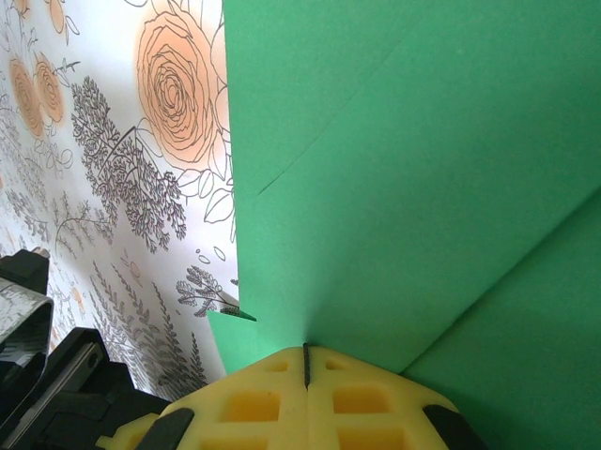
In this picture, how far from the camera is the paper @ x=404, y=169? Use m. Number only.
0.060

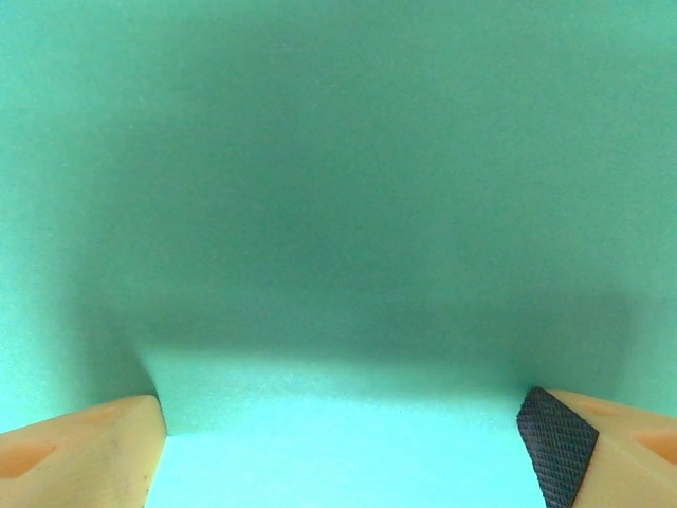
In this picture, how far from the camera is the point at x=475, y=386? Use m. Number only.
0.091

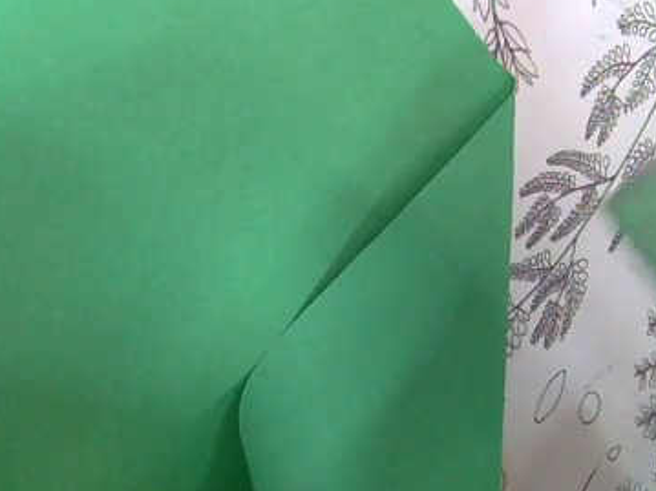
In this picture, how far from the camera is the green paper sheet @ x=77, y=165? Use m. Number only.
0.083

